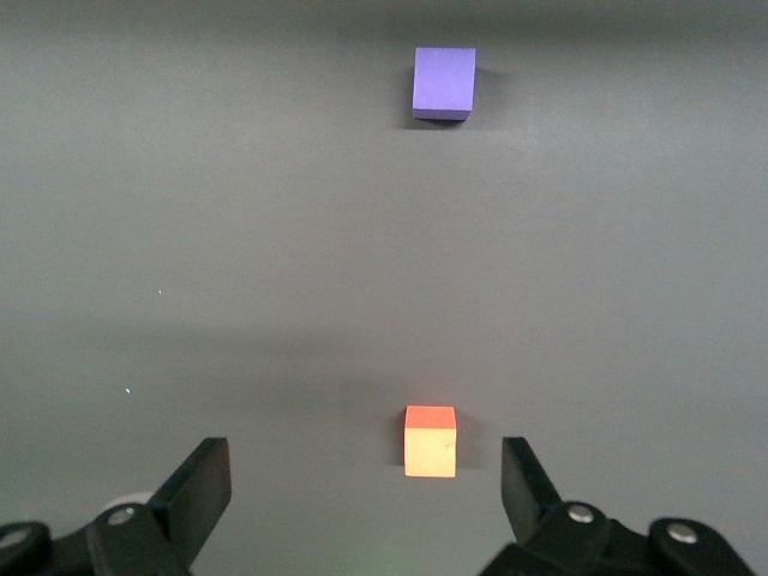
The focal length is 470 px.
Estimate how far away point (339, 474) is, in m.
0.627
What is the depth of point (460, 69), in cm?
46.8
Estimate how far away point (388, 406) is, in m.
0.604
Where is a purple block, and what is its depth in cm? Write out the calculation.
Location: (444, 71)
Edges: (415, 82), (473, 85)
Apparent span = sqrt((473 - 415)**2 + (85 - 82)**2) = 58 px
True span ~ 6.0 cm
Depth = focal length * true span / apparent span = 470 * 6.0 / 58 = 48.6 cm
